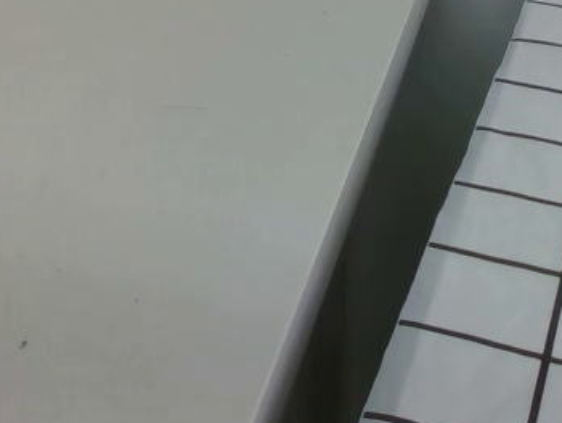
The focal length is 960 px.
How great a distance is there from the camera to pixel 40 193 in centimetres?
38.8

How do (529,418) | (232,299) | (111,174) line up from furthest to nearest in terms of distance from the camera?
1. (111,174)
2. (232,299)
3. (529,418)

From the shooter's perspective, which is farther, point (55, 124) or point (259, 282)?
point (55, 124)

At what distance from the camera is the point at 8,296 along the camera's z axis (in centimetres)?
34.5

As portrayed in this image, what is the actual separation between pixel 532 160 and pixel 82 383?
0.652 feet

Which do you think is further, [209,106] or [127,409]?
[209,106]

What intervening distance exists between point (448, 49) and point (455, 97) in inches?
1.44

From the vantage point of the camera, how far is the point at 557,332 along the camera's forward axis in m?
0.318

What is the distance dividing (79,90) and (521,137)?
0.199 metres

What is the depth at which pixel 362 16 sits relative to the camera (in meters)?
0.490

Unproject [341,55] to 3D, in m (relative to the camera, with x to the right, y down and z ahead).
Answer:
(0.029, -0.075, 0.462)

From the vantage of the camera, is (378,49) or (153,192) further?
(378,49)

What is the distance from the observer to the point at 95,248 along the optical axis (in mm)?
362

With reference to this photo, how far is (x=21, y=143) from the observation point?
41.5cm

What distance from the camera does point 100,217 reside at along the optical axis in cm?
37.5

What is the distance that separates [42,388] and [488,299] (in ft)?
0.492

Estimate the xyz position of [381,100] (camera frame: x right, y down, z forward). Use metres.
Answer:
(0.046, -0.051, 0.438)

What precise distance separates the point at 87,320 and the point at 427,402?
0.119 meters

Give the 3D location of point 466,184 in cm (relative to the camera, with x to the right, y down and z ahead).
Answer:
(7.4, -1.1, 37.8)

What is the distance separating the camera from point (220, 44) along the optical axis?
47.3 centimetres

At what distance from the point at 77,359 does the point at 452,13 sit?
387mm

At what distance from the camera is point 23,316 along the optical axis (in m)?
0.337

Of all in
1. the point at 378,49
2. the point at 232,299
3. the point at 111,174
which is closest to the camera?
the point at 232,299
